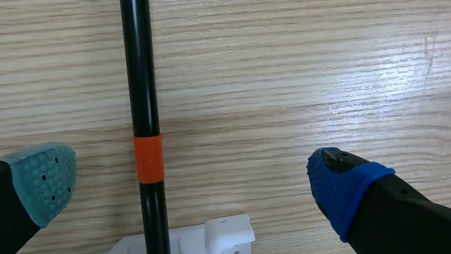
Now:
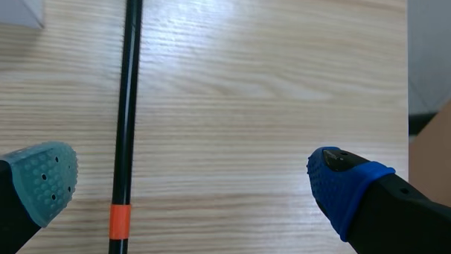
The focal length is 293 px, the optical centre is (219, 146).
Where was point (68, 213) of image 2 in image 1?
[83, 147]
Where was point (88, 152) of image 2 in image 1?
[90, 61]
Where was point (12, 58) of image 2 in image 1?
out of view
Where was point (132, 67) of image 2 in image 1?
out of view
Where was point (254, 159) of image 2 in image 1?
[332, 51]
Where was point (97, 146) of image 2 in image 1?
[101, 51]
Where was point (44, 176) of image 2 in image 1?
on the gripper
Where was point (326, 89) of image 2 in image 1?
out of view
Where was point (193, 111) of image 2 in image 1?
out of view
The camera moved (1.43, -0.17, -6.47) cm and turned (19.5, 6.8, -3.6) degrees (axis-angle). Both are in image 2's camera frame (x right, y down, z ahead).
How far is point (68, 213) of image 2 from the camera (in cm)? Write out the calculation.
Match in image 1: (83, 147)
Lens distortion: small
Corrected for the turn = (83, 147) rotated by (-19.5, -6.8, 3.6) degrees = (25, 243)
Shift in x = 25 − 68 = -43 px
Pixels from centre = 25 − 219 = -194 px
Depth = (focal length × move right − pixels from centre × move ahead) ÷ shift = (293 × 1.43 − (-194) × (-6.47)) ÷ (-43) = (418.99 − 1255.18) ÷ (-43) = -836.19 ÷ (-43) = 19.4 cm
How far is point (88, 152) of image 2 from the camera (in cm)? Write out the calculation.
Match in image 1: (90, 61)
Lens distortion: small
Corrected for the turn = (90, 61) rotated by (-19.5, -6.8, 3.6) degrees = (55, 152)
Shift in x = 55 − 88 = -33 px
Pixels from centre = 55 − 219 = -164 px
Depth = (focal length × move right − pixels from centre × move ahead) ÷ shift = (293 × 1.43 − (-164) × (-6.47)) ÷ (-33) = (418.99 − 1061.08) ÷ (-33) = -642.09 ÷ (-33) = 19.5 cm
